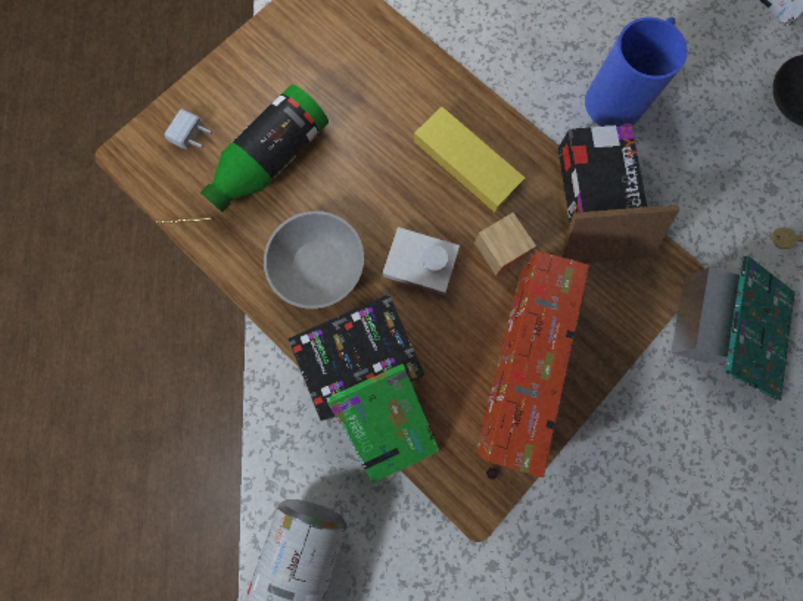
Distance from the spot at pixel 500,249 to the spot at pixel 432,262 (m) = 0.07 metres
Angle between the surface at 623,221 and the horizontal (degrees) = 67 deg
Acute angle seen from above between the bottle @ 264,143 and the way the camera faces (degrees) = 46 deg
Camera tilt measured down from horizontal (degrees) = 81 deg
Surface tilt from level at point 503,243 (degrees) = 0 deg
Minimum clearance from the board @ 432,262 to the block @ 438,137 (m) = 0.06 metres
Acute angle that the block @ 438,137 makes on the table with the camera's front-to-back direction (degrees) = 42 deg
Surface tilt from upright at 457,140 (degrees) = 90 deg
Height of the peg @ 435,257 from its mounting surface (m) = 0.01 metres
